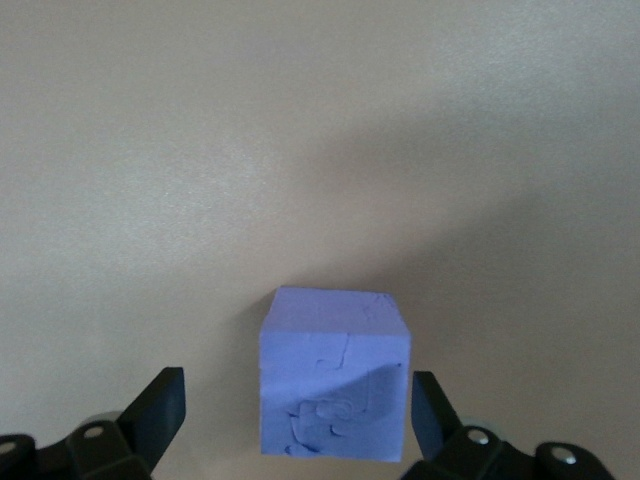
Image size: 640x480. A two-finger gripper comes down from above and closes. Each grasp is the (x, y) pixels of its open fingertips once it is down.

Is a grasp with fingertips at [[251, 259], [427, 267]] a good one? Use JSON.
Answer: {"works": false, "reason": "misses"}

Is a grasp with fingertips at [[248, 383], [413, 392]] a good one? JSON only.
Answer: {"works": true}

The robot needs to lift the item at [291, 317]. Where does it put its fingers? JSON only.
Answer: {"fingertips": [[246, 358], [417, 368]]}

